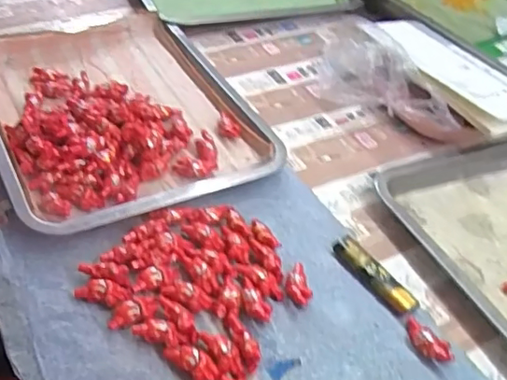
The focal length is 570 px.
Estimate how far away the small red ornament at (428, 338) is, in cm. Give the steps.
Endpoints: (404, 324), (452, 361)
Physical span ≈ 4.5 cm
Apparent span = sqrt((452 - 404)^2 + (361 - 324)^2) = 61 px
Depth = focal length * physical span / apparent span = 570 * 4.5 / 61 = 42.0 cm
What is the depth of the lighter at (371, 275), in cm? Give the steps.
Endpoints: (336, 241), (413, 313)
Physical span ≈ 8.7 cm
Apparent span = sqrt((413 - 336)^2 + (313 - 241)^2) = 105 px
Depth = focal length * physical span / apparent span = 570 * 8.7 / 105 = 47.2 cm
